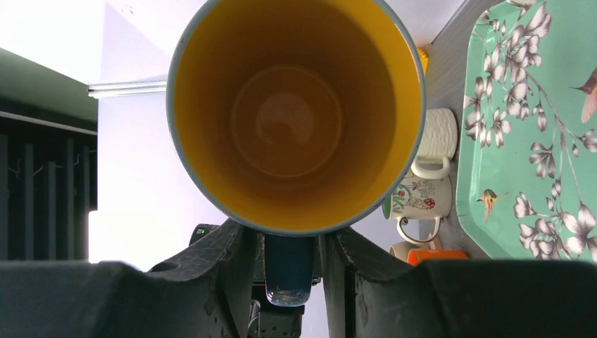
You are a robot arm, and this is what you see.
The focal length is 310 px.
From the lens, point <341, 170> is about 5 inches away.
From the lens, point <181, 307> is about 2 inches away.
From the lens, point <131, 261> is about 36 inches away.
